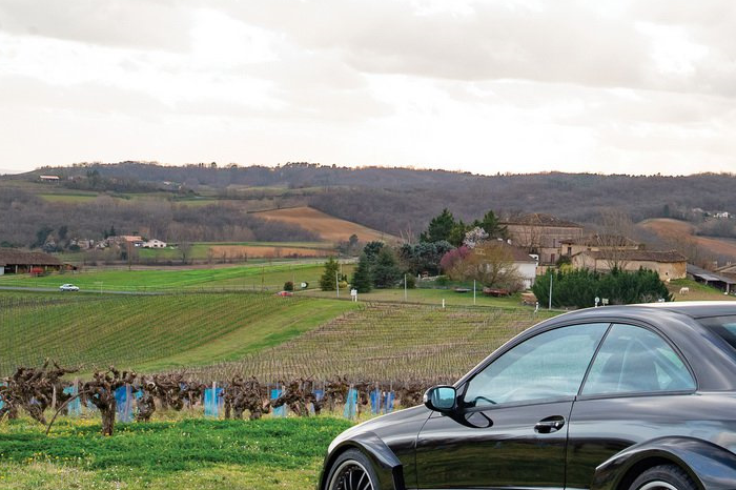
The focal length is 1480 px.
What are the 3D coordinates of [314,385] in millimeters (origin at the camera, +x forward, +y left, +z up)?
(42040, 1453, -3938)

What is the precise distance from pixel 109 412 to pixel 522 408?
1301 cm

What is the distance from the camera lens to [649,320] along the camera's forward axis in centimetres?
760

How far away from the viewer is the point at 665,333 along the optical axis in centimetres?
744

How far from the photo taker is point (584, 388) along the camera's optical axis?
780cm

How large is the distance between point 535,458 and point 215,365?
71.3 metres

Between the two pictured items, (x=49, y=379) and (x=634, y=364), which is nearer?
(x=634, y=364)

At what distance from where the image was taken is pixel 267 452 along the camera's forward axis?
16780mm

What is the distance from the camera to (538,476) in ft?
25.7

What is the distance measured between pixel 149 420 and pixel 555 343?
20.4 m

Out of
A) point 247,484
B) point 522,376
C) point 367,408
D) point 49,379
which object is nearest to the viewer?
point 522,376

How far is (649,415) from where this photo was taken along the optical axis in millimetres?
7149

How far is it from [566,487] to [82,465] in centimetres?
873

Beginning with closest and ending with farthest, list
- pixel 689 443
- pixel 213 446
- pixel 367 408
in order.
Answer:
pixel 689 443 < pixel 213 446 < pixel 367 408

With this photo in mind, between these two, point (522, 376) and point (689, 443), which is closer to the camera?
point (689, 443)

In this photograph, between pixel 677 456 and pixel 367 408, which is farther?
pixel 367 408

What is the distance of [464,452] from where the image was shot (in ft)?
27.8

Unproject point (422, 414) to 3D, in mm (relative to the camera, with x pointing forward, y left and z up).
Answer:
(9061, -335, -1034)

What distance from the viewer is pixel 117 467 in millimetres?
15040

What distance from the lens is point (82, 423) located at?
25.4 m

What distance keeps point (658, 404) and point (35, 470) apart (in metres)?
8.90

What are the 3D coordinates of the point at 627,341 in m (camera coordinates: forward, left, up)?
(7.70, -1.36, -0.51)

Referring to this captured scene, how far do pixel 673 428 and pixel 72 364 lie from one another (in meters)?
74.2
